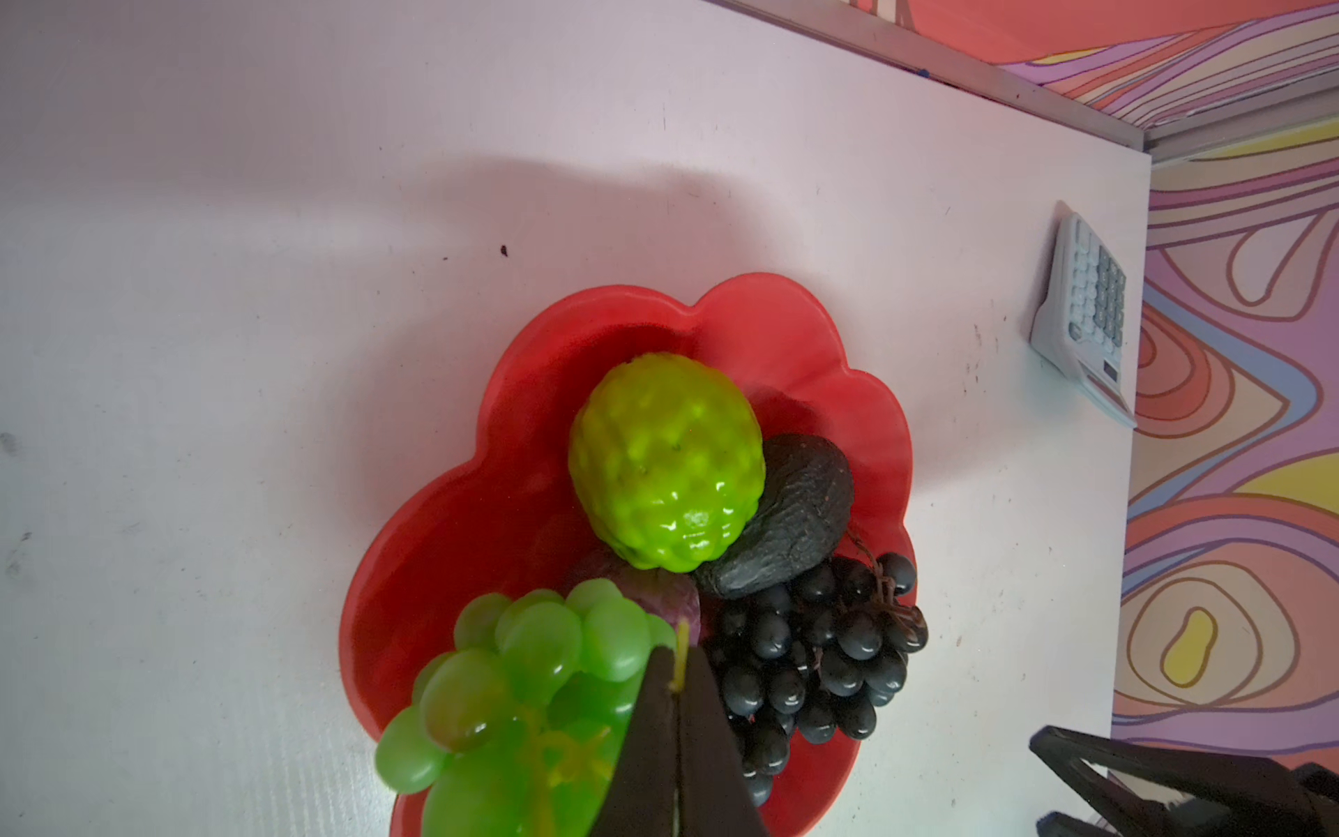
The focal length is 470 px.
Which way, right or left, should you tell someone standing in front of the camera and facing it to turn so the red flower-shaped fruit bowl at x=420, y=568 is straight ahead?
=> right
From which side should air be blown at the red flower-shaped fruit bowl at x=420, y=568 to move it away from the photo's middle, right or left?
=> right
